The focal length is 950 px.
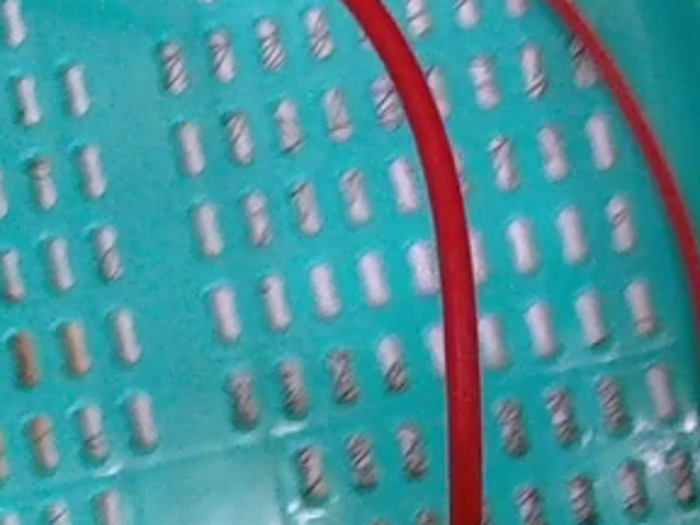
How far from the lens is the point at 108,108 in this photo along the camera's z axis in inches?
6.87

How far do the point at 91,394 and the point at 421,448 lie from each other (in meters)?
0.059

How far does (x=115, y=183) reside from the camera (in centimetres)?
17.4

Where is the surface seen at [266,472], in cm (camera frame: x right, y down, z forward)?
(-1.4, 3.7, 16.9)

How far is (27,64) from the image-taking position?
0.177m

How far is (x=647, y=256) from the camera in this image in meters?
0.162

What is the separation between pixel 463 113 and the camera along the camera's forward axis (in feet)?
0.549

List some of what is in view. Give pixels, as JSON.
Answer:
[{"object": "red cable", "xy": [441, 176]}]

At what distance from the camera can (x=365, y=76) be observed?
0.556 ft

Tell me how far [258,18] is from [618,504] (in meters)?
0.107

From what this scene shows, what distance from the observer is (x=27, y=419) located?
0.174 meters

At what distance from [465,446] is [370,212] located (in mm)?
80

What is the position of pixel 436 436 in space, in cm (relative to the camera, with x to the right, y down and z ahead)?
(1.5, 3.0, 16.6)

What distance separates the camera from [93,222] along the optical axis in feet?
0.571

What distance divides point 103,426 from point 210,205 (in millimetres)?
43
